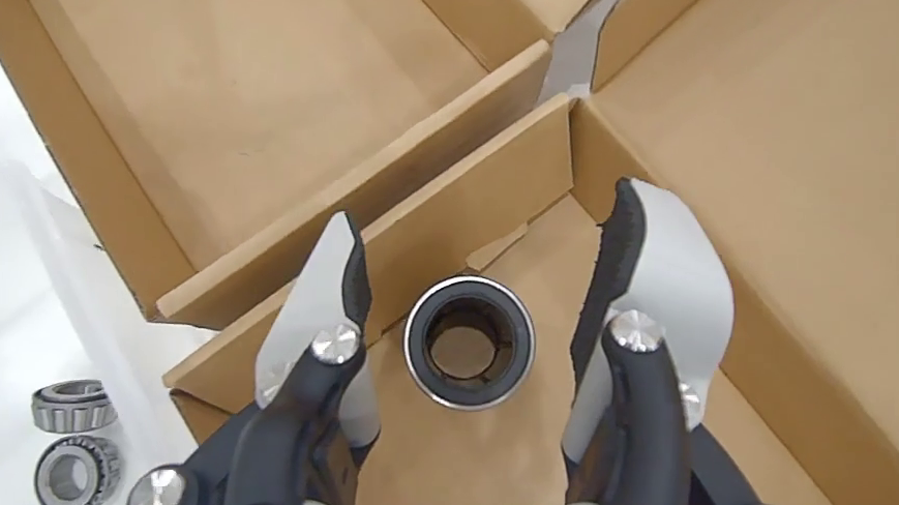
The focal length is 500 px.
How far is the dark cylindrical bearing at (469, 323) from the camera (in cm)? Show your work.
True size ≈ 5.0 cm
Endpoints: (469, 275), (469, 409)
Size in pixels = 409 − 275 = 134 px
Depth = focal length × true size / size in pixels = 500 × 5.0 / 134 = 18.7 cm
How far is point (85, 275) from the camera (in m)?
0.177
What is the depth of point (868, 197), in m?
0.177
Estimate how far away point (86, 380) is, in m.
0.237
